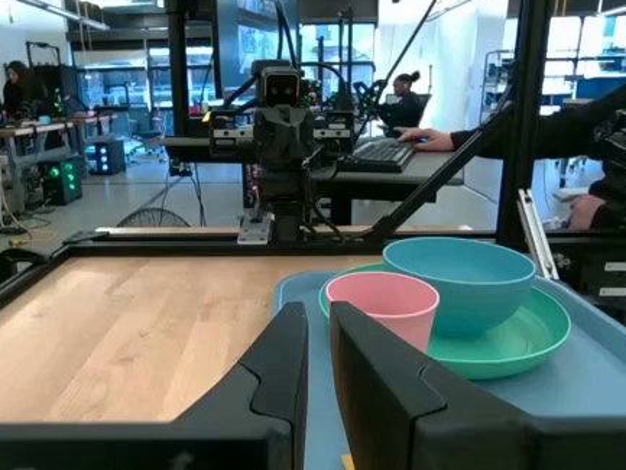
Report the depth value at the surface at (57,35).
[A] 188.6 inches [B] 90.4 inches [C] 393.7 inches

A

Which lies at a shorter distance from the camera: the surface at (54,57) or the surface at (171,297)?
[A] the surface at (54,57) [B] the surface at (171,297)

B

Quick one: how much further out is the surface at (62,171) than the surface at (33,275)?
[A] 139.0 inches [B] 236.2 inches

A

Guess how far the surface at (583,436) is from the lens.
[A] 1.5 inches [B] 3.1 inches [C] 0.7 inches [D] 6.8 inches

A

How far back from the lens is the surface at (427,318)?
[A] 21.4 inches [B] 34.1 inches [C] 13.4 inches [D] 54.2 inches

C

What's the spatial distance between the surface at (54,57) and the surface at (57,35)?
[A] 12.2 inches [B] 7.7 inches [C] 4.9 inches [D] 3.1 inches

A

How far off is the surface at (171,297) from the surface at (62,171)?
[A] 313.9 inches [B] 165.7 inches [C] 46.2 inches [D] 87.5 inches

B

